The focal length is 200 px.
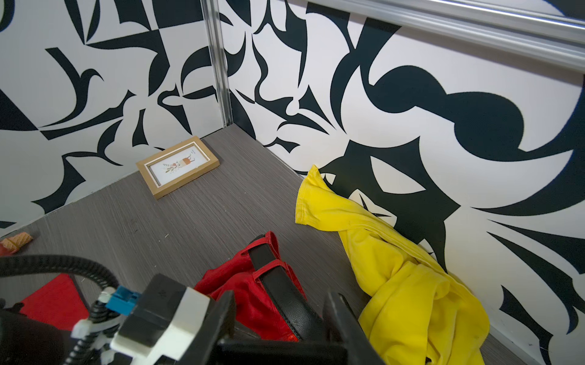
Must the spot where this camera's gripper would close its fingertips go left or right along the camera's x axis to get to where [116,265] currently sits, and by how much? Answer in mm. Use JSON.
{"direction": "left", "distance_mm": 363}

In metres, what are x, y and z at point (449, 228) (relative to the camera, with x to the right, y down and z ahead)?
(0.318, 0.080, 0.389)

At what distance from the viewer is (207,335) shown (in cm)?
7.0

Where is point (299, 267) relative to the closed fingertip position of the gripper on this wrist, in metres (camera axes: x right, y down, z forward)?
(0.036, 0.123, 0.362)

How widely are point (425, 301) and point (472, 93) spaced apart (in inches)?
12.09

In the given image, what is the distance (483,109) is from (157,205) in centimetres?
68.0

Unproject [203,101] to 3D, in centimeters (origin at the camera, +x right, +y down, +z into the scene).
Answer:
(-26.6, -25.9, 68.9)

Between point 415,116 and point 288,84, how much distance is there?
0.300 metres

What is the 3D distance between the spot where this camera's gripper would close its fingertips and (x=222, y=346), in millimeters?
35

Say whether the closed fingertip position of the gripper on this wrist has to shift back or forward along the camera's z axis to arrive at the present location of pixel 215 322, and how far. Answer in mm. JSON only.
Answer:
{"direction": "back", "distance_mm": 20}

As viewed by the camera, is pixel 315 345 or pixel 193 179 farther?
pixel 193 179

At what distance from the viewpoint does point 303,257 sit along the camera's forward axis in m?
0.471

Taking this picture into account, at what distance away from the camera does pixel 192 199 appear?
56.1 centimetres

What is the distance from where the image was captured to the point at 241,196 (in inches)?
22.59

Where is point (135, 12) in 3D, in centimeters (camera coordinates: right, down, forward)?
(-33.8, -36.8, 47.0)

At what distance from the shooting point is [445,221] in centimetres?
38.8

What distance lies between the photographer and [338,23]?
1.185 feet

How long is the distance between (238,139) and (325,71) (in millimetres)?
399

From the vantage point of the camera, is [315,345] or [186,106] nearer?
[315,345]

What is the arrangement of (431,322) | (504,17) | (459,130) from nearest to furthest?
(504,17), (459,130), (431,322)

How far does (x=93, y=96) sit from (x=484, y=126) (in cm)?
78.3

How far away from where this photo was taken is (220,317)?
78 mm

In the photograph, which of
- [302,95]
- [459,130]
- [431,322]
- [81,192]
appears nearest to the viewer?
[459,130]

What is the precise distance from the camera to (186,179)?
0.587 m

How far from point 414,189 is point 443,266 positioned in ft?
0.563

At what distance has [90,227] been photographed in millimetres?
497

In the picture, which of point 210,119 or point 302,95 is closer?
point 302,95
